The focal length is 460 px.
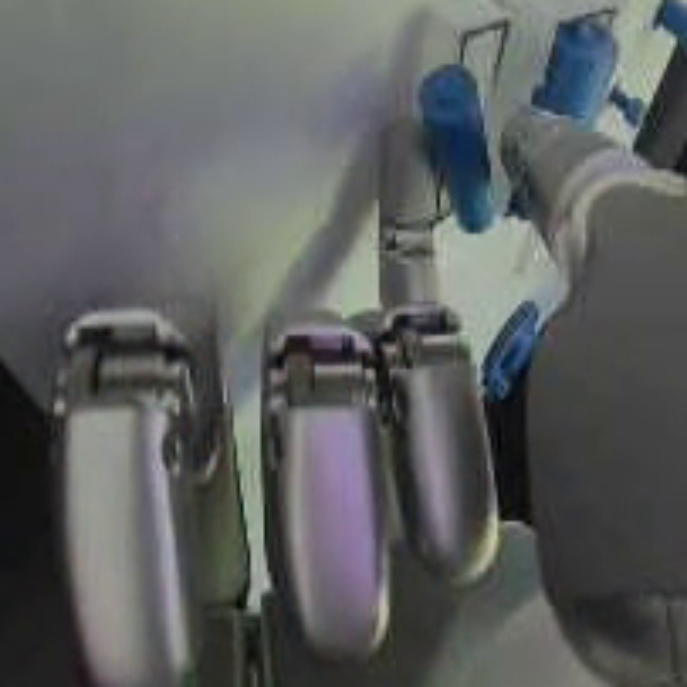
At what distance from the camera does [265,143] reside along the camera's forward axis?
0.099m

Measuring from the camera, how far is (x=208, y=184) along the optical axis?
0.096 metres

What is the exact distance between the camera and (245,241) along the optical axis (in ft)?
0.368

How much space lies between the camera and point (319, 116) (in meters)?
0.104

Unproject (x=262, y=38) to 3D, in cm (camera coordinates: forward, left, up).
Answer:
(8.3, 1.8, 4.6)

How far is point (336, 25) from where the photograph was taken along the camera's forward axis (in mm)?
91

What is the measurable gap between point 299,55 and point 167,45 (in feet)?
0.095

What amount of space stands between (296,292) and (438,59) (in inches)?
2.58

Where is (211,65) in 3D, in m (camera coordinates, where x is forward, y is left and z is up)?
(0.081, 0.027, 0.040)

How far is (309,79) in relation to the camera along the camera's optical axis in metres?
0.096

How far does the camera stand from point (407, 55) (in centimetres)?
10.8

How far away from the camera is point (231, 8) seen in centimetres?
7.6

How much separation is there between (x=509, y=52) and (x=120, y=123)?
97mm

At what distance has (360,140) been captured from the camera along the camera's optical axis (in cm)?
11.6

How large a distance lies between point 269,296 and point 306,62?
0.173ft

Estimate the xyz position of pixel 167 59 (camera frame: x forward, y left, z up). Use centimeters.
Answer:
(7.5, 3.4, 3.8)
